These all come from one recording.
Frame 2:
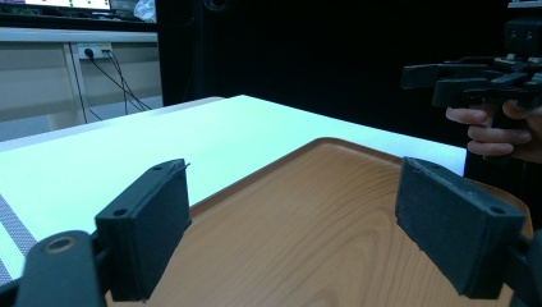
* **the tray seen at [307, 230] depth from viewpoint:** 259 millimetres.
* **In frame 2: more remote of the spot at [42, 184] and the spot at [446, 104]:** The spot at [42, 184].
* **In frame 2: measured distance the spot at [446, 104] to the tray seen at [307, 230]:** 169 millimetres.
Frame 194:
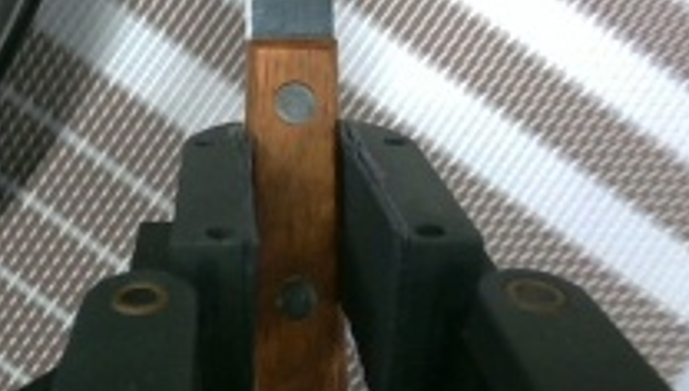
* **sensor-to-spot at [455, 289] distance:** 75 millimetres.
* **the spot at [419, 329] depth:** 76 millimetres.
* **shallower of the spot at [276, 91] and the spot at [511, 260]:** The spot at [276, 91].
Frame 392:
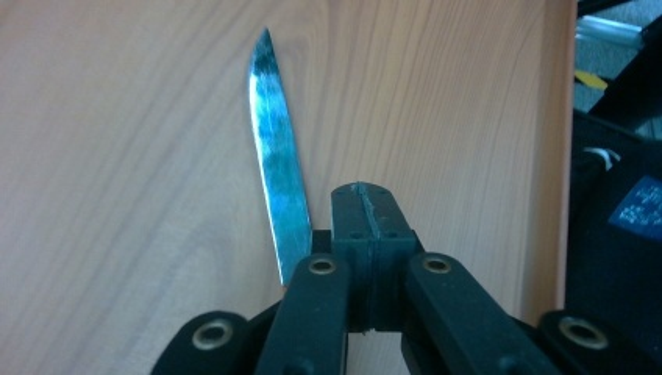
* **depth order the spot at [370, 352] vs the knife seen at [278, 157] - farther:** The knife seen at [278, 157].
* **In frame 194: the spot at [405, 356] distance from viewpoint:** 77 millimetres.
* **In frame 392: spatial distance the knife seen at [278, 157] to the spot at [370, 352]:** 78 millimetres.
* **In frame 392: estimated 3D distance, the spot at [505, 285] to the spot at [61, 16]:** 224 millimetres.
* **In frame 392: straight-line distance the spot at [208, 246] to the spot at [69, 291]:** 48 millimetres.
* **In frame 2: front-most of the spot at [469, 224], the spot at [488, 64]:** The spot at [469, 224].
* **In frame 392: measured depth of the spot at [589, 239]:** 190 millimetres.
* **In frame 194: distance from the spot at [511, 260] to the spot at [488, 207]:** 10 millimetres.
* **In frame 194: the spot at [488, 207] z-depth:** 125 millimetres.
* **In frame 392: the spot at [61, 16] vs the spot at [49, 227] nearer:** The spot at [49, 227].
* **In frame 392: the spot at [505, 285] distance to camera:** 126 millimetres.
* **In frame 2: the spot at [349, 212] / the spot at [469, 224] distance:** 230 millimetres.
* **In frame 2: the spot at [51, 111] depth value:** 1439 millimetres.
